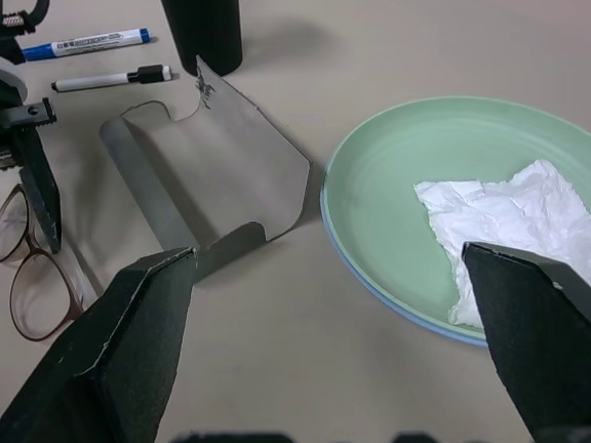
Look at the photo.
- the green plate located at <402, 175> compared to the surface at <184, 76>, nearer: the green plate located at <402, 175>
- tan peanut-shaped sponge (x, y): not found
